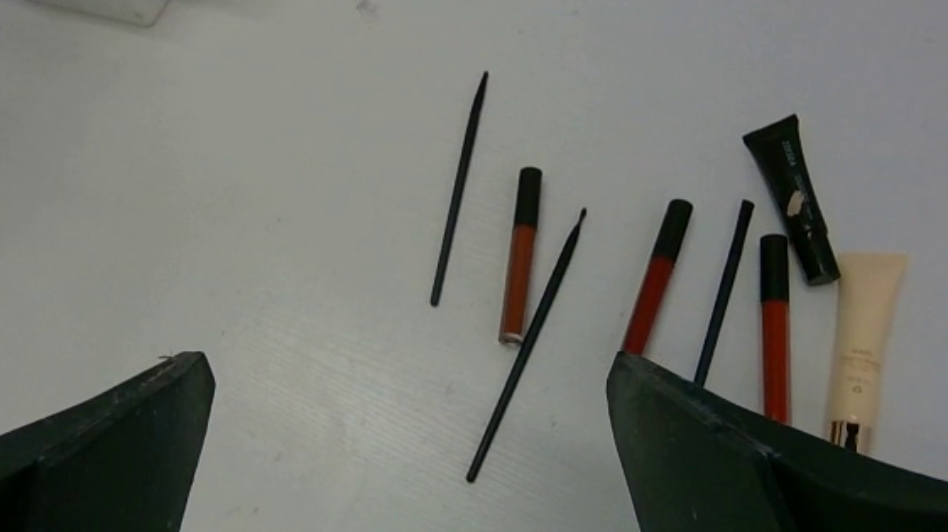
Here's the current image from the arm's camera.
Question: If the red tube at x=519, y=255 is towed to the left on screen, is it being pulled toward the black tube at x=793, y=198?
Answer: No.

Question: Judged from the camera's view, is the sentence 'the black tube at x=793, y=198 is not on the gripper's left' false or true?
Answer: True.

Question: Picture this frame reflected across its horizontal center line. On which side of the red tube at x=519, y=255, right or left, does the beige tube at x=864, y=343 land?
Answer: Right.

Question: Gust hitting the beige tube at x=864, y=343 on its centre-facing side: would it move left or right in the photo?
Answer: Right.

